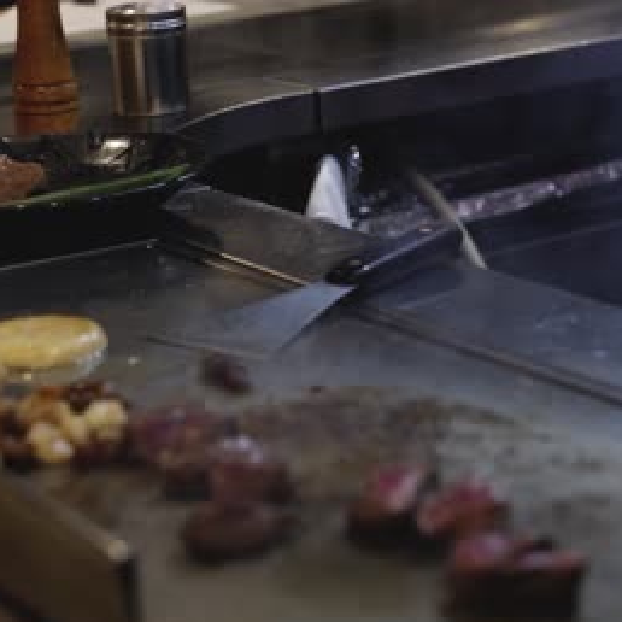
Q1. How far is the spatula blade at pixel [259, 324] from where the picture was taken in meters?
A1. 1.66

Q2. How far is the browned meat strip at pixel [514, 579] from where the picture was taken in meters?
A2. 1.30

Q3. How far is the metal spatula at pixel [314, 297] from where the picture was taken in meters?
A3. 1.70

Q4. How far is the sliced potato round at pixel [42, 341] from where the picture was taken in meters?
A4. 1.64

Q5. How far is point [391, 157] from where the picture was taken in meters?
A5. 2.42

